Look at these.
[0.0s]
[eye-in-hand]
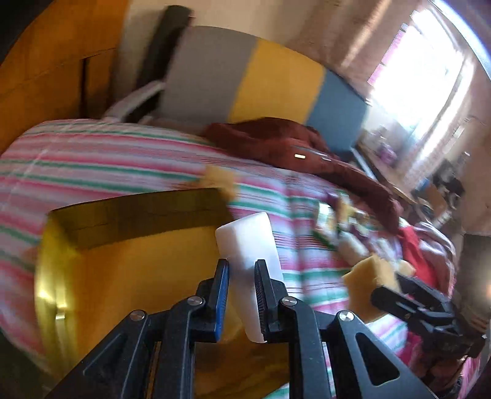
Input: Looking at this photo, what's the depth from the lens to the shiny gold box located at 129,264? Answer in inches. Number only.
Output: 8.5
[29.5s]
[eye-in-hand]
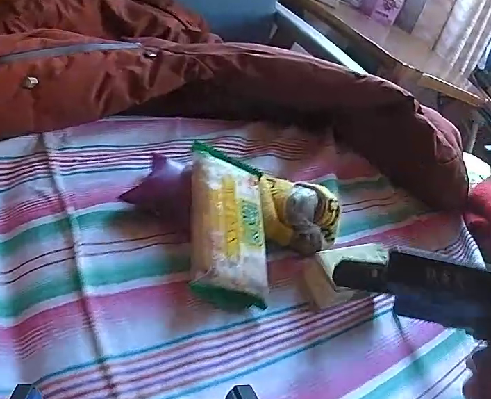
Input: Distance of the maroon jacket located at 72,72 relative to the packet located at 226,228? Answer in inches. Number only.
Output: 6.8
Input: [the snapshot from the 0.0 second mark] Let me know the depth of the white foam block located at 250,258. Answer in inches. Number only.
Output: 4.8
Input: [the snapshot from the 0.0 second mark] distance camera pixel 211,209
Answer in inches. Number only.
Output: 11.7
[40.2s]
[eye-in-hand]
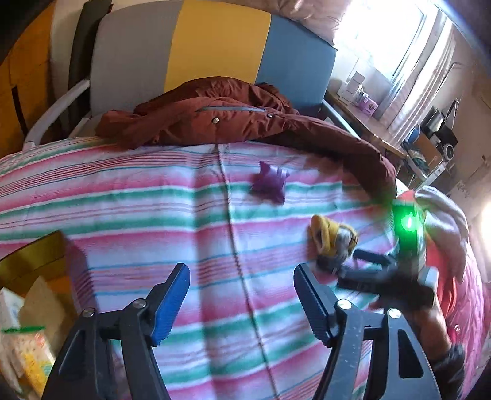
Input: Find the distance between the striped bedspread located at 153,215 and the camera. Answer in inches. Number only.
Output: 8.5
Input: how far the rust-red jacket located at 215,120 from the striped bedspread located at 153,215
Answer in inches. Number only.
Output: 6.9
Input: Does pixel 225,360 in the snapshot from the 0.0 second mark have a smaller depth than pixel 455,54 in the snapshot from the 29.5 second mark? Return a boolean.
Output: true
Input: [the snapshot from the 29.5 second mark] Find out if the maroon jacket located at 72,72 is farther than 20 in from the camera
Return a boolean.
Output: false
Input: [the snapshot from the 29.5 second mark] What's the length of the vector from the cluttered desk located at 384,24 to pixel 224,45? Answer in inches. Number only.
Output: 43.7
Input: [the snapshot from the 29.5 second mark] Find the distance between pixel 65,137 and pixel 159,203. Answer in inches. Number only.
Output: 4.3
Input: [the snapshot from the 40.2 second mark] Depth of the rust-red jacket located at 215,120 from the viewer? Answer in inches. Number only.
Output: 10.8
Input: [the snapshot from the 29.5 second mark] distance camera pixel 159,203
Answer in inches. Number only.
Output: 10.8
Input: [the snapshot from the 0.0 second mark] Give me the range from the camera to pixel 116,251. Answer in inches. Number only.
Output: 8.6
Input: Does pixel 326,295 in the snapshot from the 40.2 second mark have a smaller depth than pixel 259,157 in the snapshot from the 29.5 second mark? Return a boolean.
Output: true
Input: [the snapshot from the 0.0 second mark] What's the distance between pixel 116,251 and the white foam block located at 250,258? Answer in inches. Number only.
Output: 8.1
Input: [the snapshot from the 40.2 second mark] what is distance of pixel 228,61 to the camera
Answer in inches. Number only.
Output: 22.4
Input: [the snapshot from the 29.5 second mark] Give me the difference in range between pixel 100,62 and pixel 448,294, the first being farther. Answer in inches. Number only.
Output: 5.1
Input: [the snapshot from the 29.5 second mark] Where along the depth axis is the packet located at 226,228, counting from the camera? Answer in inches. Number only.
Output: 10.2
